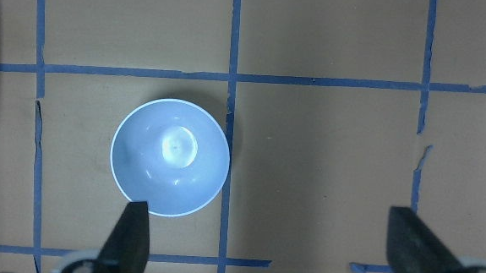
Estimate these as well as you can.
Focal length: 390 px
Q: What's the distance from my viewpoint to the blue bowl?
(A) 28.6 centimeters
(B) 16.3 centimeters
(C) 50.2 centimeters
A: (C) 50.2 centimeters
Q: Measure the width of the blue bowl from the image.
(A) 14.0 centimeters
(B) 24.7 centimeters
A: (A) 14.0 centimeters
